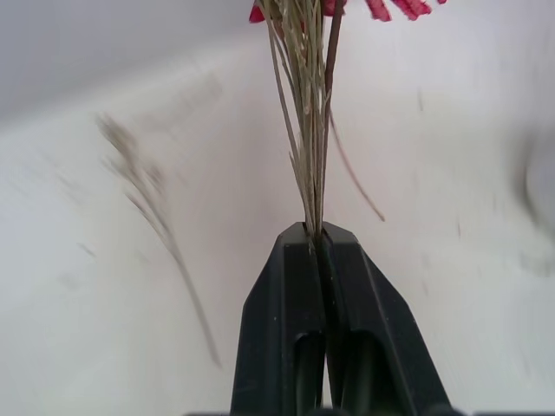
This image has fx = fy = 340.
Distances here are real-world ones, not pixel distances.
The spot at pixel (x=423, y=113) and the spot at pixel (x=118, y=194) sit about 20 centimeters from each other.
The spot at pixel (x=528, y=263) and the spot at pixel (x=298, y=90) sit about 18 centimeters from each other.
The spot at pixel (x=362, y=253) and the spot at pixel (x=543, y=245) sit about 18 centimeters from each other.
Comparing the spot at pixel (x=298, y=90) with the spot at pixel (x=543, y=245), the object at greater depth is the spot at pixel (x=543, y=245).
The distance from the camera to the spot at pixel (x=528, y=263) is 19 centimeters.
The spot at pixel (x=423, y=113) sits 23 centimeters from the camera.
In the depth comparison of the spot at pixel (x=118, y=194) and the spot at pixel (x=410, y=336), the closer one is the spot at pixel (x=410, y=336).
